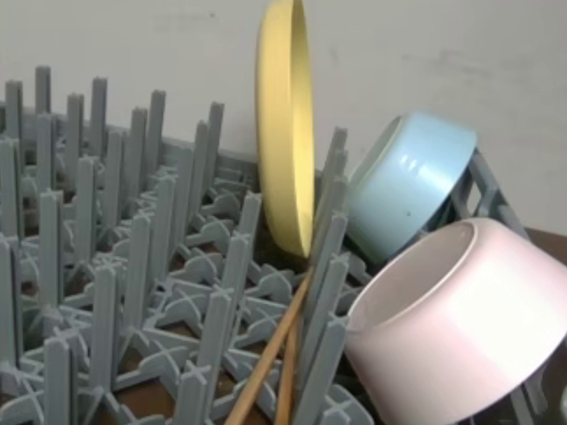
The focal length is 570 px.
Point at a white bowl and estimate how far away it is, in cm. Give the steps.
Location: (464, 309)
Endpoints: (363, 384), (551, 258)
Apparent size = sqrt((551 - 363)**2 + (384 - 258)**2) = 226 px
True size ~ 10.2 cm
Distance = focal length * true size / apparent size = 570 * 10.2 / 226 = 25.7 cm
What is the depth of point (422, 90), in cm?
55.5
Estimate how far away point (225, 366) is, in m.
0.33
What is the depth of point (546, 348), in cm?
23.2
